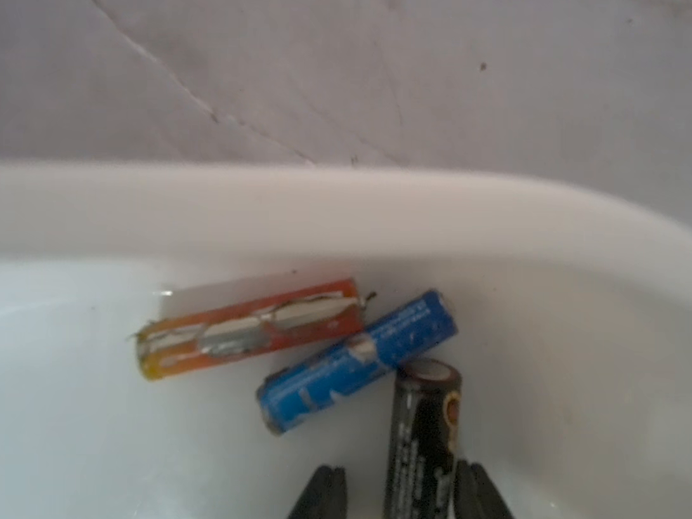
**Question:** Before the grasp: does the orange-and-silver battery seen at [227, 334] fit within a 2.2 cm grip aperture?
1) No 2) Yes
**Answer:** 2

